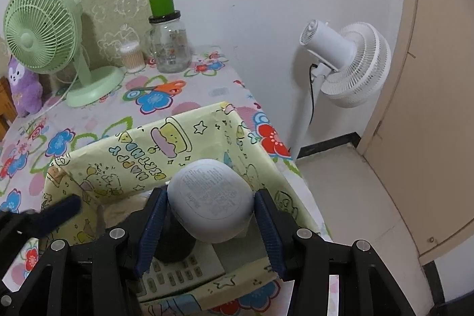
Verify: width of the white round container @ (210, 201) > 8 centimetres? Write 1 for yes and 0 for no.
0
Of the two, the white fan @ (347, 65) and the box @ (131, 159), which is closest to the camera?
the box
Judging from the image, how far is the white round container @ (210, 201) from the box @ (131, 159)?
11.7 centimetres
